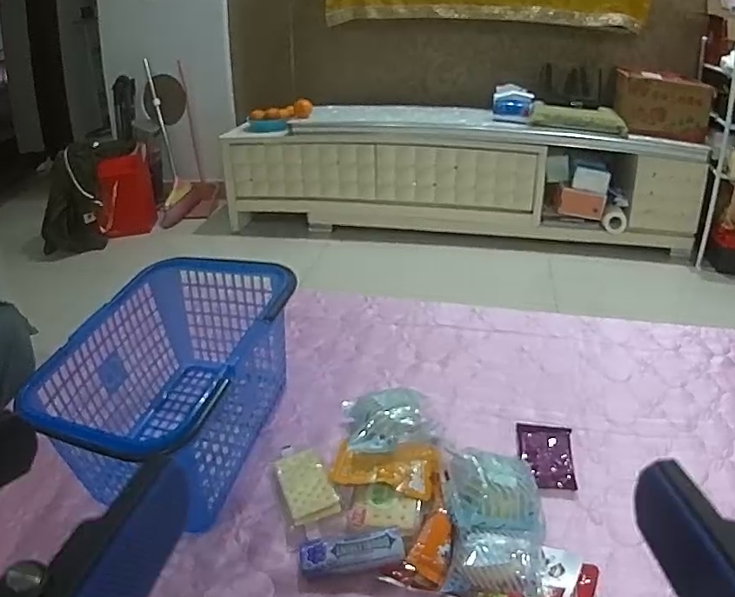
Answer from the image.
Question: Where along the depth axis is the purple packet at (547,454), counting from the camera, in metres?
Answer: 0.452 metres

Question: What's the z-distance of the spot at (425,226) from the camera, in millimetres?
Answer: 1829 millimetres

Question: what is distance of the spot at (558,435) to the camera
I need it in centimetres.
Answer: 47.1 centimetres

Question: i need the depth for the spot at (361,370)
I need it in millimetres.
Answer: 583 millimetres

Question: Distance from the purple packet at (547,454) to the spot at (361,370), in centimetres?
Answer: 22.4 centimetres

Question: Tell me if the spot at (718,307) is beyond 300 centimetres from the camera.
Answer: nope

